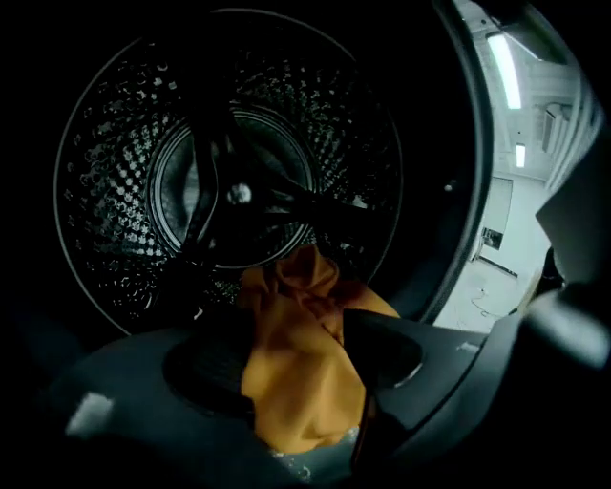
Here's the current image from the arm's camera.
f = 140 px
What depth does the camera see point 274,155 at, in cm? Close to 39.9 centimetres.
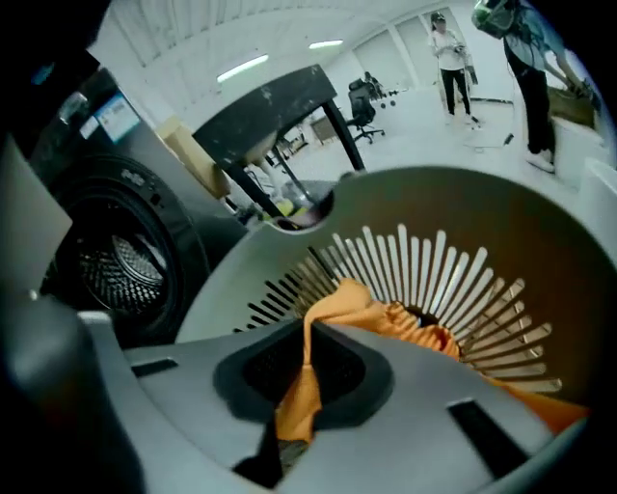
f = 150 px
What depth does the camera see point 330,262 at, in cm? Close to 21.5 centimetres.
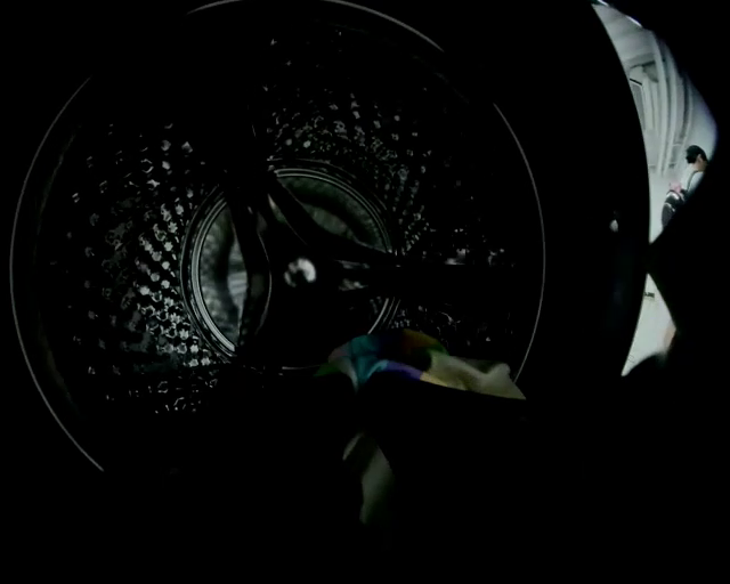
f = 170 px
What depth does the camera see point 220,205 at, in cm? Close to 26.9 centimetres.
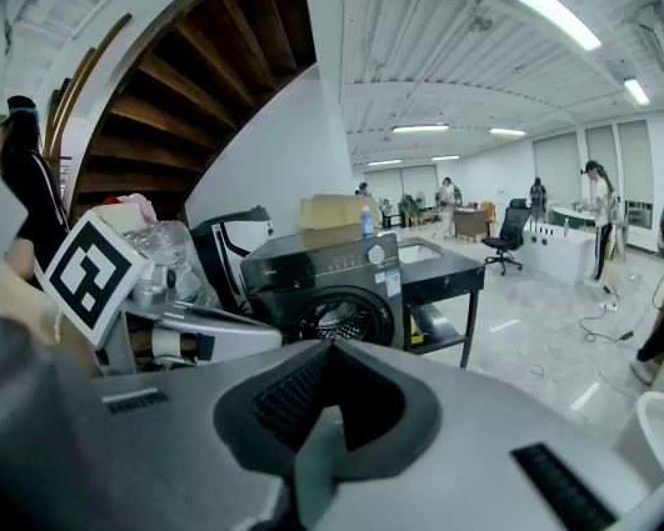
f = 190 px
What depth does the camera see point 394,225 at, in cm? Close to 454.5 centimetres.
